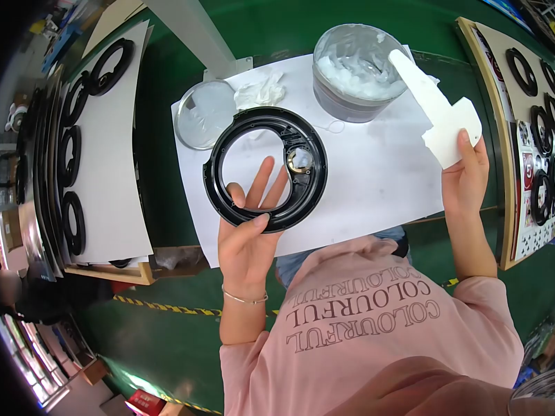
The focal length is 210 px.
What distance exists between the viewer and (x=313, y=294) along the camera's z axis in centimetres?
25.9

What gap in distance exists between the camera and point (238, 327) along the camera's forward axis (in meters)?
0.301

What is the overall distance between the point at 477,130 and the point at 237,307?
0.398m

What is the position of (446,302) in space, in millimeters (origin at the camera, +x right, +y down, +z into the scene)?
(192, 112, 171)

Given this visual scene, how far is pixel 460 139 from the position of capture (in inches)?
6.54

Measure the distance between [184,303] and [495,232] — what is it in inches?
62.78

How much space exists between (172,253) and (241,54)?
0.905 m

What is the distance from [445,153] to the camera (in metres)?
0.190

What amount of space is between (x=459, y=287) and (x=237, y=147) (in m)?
0.432

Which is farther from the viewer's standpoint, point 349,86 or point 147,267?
point 147,267

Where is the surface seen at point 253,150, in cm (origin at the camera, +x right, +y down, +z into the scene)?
(-4.0, -9.3, 33.8)

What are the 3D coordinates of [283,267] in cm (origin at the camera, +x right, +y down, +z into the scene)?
(1.2, 14.9, 52.1)

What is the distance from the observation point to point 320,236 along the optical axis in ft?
1.111

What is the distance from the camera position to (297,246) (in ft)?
1.141

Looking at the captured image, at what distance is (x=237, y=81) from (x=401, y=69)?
26.5 centimetres

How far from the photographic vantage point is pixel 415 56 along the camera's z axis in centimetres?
26.2

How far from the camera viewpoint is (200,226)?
370 millimetres

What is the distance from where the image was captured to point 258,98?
0.297 meters

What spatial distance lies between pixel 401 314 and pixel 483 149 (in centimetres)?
23.0
